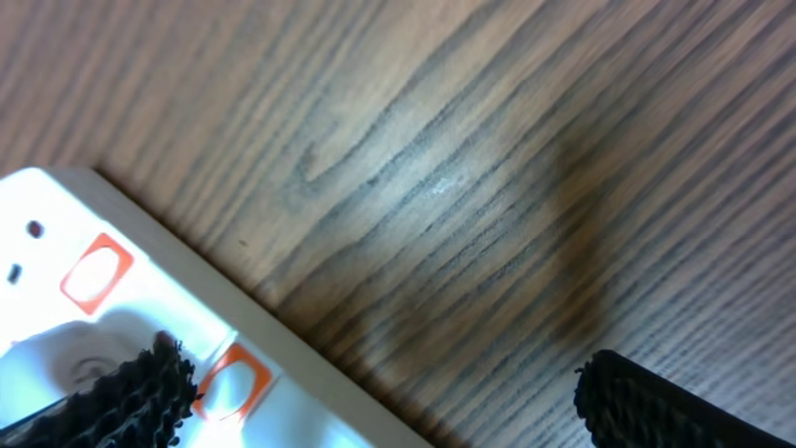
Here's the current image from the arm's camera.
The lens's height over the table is 4.6 inches.
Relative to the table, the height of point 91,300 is 1.0 inches.
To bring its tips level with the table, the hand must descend 1.1 inches.
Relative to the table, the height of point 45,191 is 0.8 inches.
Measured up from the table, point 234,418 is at 1.0 inches.
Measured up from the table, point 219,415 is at 1.0 inches.
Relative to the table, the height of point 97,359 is 1.7 inches.
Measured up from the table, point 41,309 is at 1.0 inches.
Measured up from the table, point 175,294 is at 0.8 inches.
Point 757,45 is 0.0 inches above the table.
